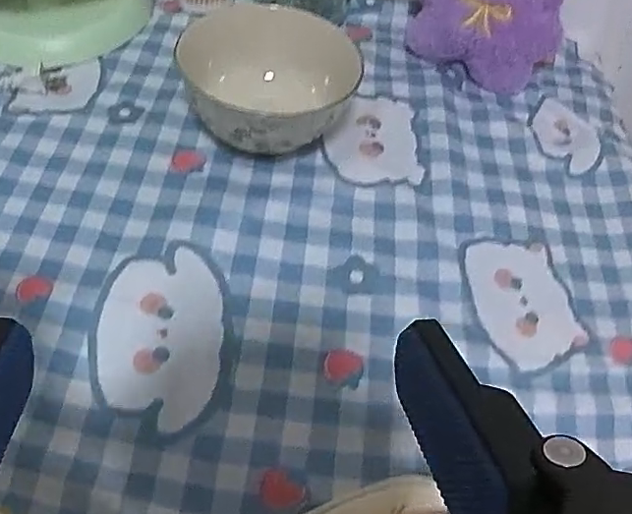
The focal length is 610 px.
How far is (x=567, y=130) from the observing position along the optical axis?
1.576 ft

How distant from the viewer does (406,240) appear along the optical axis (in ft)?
1.304

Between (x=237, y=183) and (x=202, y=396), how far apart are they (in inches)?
6.07

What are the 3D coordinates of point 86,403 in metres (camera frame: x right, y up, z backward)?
(-0.118, -0.081, -0.300)

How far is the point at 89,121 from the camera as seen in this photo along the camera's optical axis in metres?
0.421

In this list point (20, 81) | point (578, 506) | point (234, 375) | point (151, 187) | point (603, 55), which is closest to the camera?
point (578, 506)

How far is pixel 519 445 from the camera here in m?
0.087

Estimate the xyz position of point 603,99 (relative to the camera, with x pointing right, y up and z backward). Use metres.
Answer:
(0.282, 0.139, -0.526)

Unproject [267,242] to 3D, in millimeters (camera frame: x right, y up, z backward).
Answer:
(-30, 9, -381)

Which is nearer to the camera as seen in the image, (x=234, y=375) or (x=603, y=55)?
(x=234, y=375)

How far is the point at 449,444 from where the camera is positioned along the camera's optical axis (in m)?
0.098

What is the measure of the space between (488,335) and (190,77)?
0.242 metres

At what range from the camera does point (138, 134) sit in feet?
1.377

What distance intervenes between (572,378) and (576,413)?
0.078ft

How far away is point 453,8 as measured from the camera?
473 millimetres

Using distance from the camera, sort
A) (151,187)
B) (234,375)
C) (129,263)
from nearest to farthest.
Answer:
(234,375), (129,263), (151,187)

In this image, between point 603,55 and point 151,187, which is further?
point 603,55

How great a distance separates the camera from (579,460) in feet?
0.269

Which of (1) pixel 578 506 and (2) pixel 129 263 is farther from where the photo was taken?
(2) pixel 129 263

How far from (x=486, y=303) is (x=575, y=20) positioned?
38.3cm

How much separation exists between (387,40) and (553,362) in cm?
32.9

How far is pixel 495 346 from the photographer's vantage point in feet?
1.172

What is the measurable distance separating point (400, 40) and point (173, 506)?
440mm
